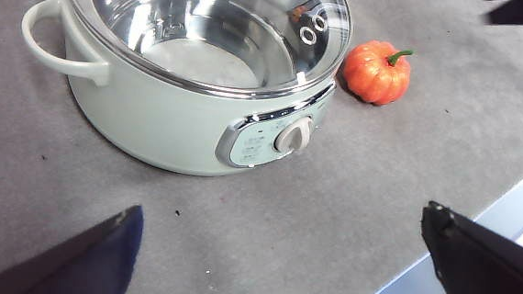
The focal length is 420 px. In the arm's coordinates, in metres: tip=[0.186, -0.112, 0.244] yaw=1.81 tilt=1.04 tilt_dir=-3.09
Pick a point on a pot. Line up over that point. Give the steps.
Pot: pixel (207, 26)
Where the gripper would land: below the image
Gap right in the image ≈ -0.029 m
Gap up in the image ≈ 0.327 m
Image right, in the arm's axes = (cos(yaw), sin(yaw)) = (cos(1.81), sin(1.81)) = (-0.237, 0.972)
Image up, in the arm's axes = (-sin(yaw), cos(yaw)) = (-0.972, -0.237)
Move = gap right × image right + gap up × image up = -0.029 × (-0.237, 0.972) + 0.327 × (-0.972, -0.237) = (-0.311, -0.106) m
Goal = tip + move = (0.186, -0.112) + (-0.311, -0.106) = (-0.125, -0.218) m
Length of the move = √((-0.311)² + (-0.106)²) = 0.329 m
Lined up to begin with (within 0.02 m)? 0.329 ≥ 0.02, so no
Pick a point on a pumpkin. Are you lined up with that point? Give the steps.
Pumpkin: pixel (376, 72)
Where the gripper would land: below the image
Gap right in the image ≈ 0.177 m
Gap up in the image ≈ 0.309 m
Image right, in the arm's axes = (cos(yaw), sin(yaw)) = (cos(1.81), sin(1.81)) = (-0.237, 0.972)
Image up, in the arm's axes = (-sin(yaw), cos(yaw)) = (-0.972, -0.237)
Move = gap right × image right + gap up × image up = 0.177 × (-0.237, 0.972) + 0.309 × (-0.972, -0.237) = (-0.342, 0.099) m
Goal = tip + move = (0.186, -0.112) + (-0.342, 0.099) = (-0.156, -0.013) m
Length of the move = √((-0.342)² + 0.099²) = 0.356 m
Lined up (within 0.02 m)? 0.356 ≥ 0.02, so no
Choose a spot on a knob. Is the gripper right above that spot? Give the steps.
Knob: pixel (293, 139)
Where the gripper would land: below the image
Gap right in the image ≈ 0.055 m
Gap up in the image ≈ 0.154 m
Image right, in the arm's axes = (cos(yaw), sin(yaw)) = (cos(1.81), sin(1.81)) = (-0.237, 0.972)
Image up, in the arm's axes = (-sin(yaw), cos(yaw)) = (-0.972, -0.237)
Move = gap right × image right + gap up × image up = 0.055 × (-0.237, 0.972) + 0.154 × (-0.972, -0.237) = (-0.163, 0.017) m
Goal = tip + move = (0.186, -0.112) + (-0.163, 0.017) = (0.023, -0.095) m
Length of the move = √((-0.163)² + 0.017²) = 0.164 m
Lined up (within 0.02 m)? 0.164 ≥ 0.02, so no
